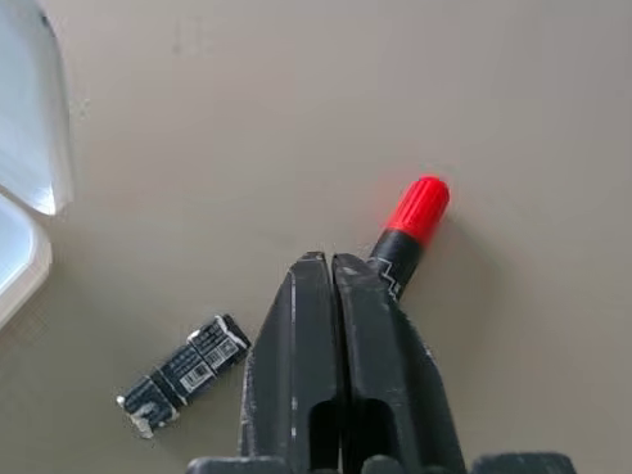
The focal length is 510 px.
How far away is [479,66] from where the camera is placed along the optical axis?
0.800 ft

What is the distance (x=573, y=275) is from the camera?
8.51 inches

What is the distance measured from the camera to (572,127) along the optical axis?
24.3 centimetres

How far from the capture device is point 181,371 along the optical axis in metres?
0.167

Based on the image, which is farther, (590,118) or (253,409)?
(590,118)

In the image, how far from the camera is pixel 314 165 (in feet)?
0.697

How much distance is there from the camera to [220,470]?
0.061 metres

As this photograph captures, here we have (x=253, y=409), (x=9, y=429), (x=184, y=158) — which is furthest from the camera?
(x=184, y=158)

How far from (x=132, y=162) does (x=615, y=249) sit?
20.8 centimetres

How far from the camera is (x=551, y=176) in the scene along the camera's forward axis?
0.231m

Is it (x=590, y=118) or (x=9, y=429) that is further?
(x=590, y=118)

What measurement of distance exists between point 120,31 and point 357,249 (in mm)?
138

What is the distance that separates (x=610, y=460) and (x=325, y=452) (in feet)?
0.543

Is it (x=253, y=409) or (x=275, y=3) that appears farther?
(x=275, y=3)

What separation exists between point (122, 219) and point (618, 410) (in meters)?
0.205

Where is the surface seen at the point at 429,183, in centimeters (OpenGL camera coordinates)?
(4.6, 2.2, -21.0)

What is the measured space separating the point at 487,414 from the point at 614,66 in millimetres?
189

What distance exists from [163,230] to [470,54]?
165 millimetres

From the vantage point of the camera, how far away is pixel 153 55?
21.5cm

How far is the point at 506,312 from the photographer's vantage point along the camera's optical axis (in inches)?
8.08

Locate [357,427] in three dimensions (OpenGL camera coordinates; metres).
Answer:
(0.007, -0.031, -0.081)

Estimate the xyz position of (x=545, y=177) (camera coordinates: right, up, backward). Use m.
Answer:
(0.102, 0.026, -0.230)

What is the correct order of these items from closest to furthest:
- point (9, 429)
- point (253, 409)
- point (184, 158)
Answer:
point (253, 409) → point (9, 429) → point (184, 158)
